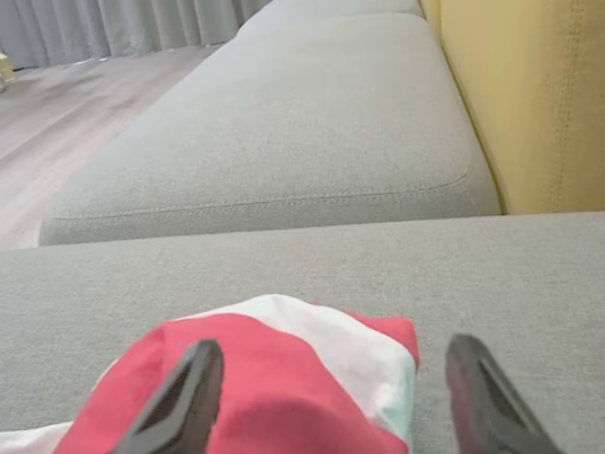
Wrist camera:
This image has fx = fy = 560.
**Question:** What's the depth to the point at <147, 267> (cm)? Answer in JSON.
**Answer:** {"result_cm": 44.1}

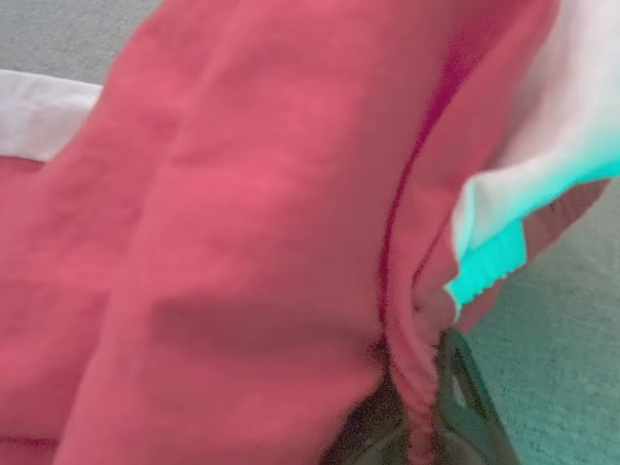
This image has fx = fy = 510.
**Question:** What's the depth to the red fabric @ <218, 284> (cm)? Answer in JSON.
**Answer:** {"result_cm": 6.1}

